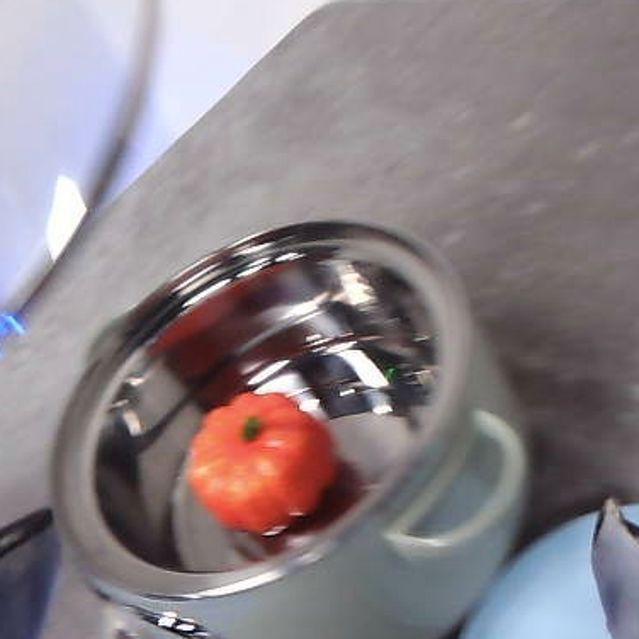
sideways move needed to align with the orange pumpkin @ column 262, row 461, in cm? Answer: left by 3.4 cm
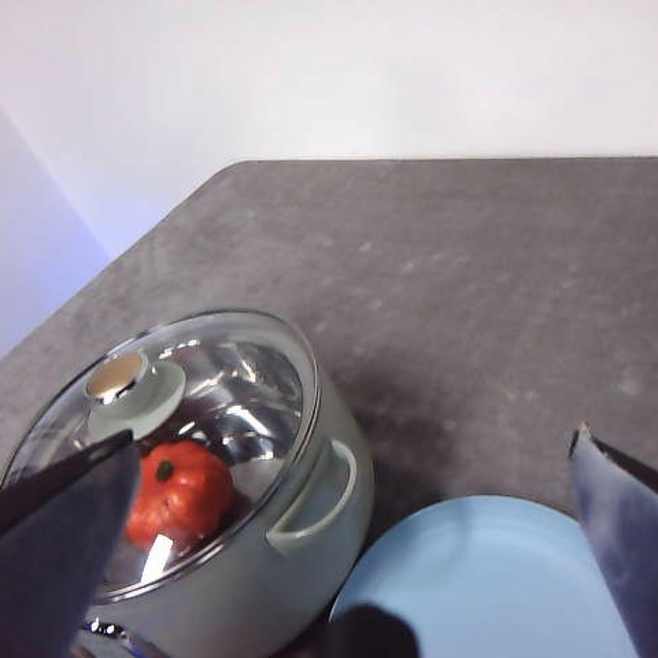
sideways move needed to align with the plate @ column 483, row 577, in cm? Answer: right by 8.4 cm
